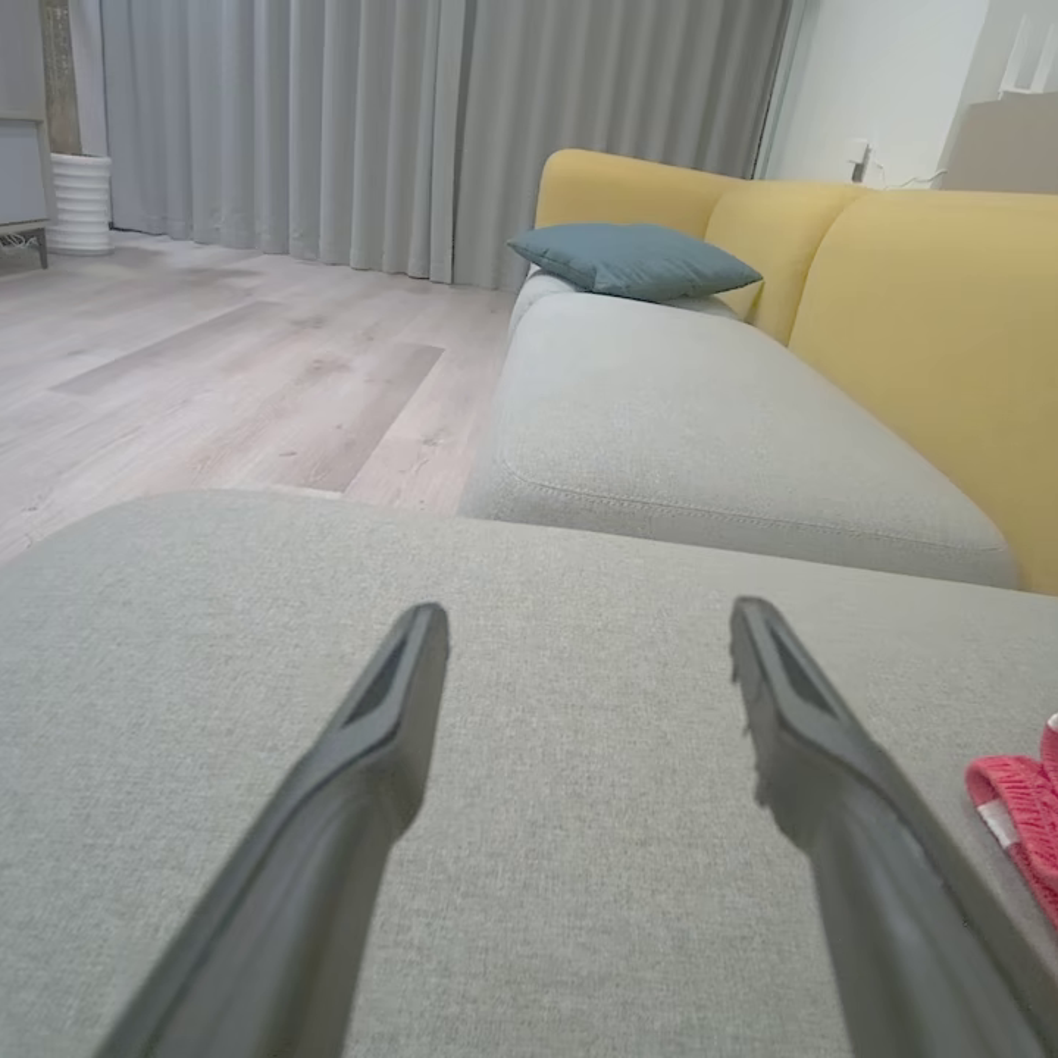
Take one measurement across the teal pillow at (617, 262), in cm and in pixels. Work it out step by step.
True size ≈ 51.9 cm
Opposite edges: (532, 262), (742, 262)
Size in pixels = 742 − 532 = 210 px
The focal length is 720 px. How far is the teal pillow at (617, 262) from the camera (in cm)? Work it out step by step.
Distance = focal length × true size ÷ size in pixels = 720 × 51.9 ÷ 210 = 177.9 cm
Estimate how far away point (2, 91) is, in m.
2.485
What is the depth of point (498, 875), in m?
0.239
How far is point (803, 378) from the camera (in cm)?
112.1
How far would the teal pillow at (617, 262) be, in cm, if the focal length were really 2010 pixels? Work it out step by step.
Distance = focal length × true size ÷ size in pixels = 2010 × 51.9 ÷ 210 = 496.8 cm
